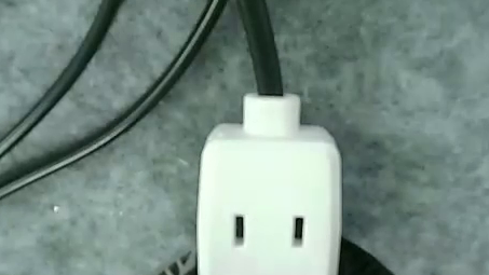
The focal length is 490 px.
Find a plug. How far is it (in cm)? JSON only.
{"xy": [270, 169], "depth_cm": 9.6}
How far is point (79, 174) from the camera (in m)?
0.116
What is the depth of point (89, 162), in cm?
11.4
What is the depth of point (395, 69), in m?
0.102
